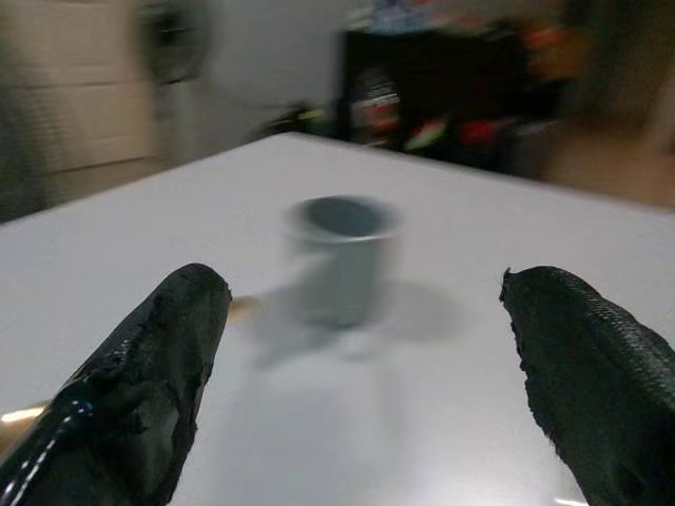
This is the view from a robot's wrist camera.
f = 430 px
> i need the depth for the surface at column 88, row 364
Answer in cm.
6.2cm
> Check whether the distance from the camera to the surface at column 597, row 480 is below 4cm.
nope
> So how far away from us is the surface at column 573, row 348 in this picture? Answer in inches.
2.9in
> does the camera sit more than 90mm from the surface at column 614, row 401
nope
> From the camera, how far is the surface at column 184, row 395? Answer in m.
0.075m
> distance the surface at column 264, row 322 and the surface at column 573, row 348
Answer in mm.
279mm
